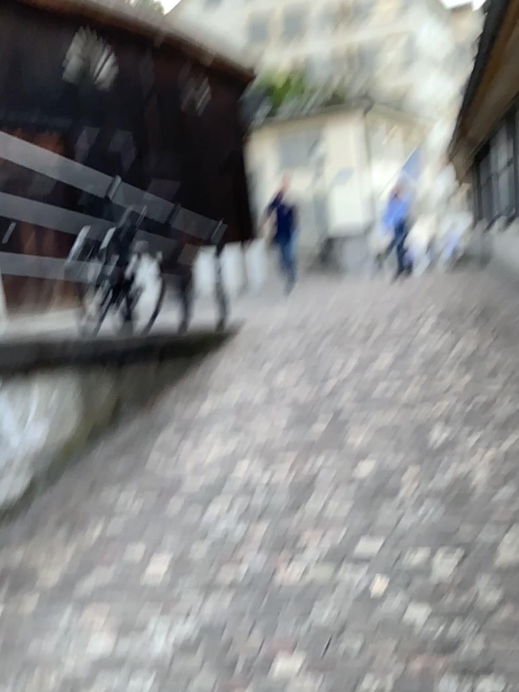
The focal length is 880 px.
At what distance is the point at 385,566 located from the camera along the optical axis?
3221 millimetres

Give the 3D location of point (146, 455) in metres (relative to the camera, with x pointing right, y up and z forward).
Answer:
(-0.64, -0.61, 4.89)

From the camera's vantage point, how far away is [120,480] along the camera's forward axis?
15.0 ft

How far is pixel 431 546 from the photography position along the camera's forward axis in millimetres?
3358

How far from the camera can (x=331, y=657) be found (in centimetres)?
262

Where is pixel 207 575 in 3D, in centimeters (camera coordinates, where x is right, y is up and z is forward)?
(-20, -88, 332)

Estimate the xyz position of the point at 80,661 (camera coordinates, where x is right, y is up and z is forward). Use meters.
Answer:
(-0.57, -1.01, 2.75)

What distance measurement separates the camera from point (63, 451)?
15.9 feet

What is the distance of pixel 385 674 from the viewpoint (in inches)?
98.1

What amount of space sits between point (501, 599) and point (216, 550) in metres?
1.20

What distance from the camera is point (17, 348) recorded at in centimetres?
426

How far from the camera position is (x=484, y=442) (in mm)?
4514

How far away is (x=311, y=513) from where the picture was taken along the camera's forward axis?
3.85m
